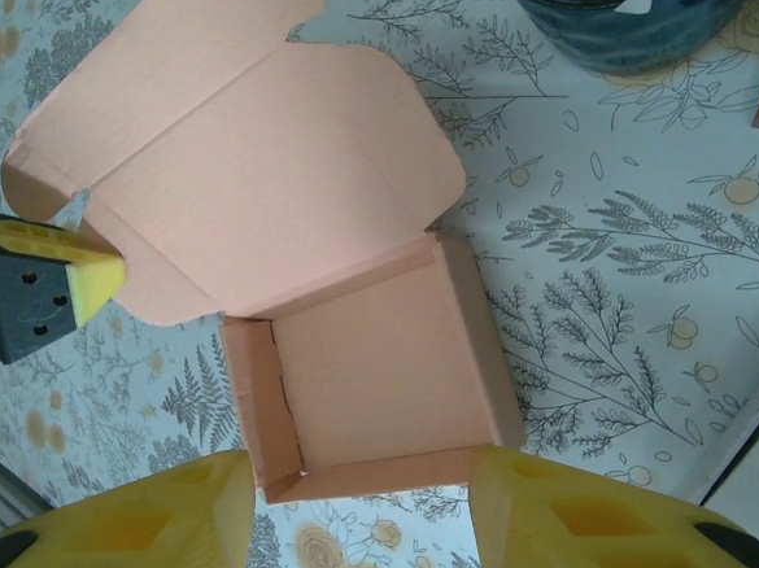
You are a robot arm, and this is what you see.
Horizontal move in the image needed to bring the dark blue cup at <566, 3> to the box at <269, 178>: left.
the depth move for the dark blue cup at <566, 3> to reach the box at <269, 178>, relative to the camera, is farther
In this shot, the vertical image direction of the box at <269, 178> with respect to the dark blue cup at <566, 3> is down.
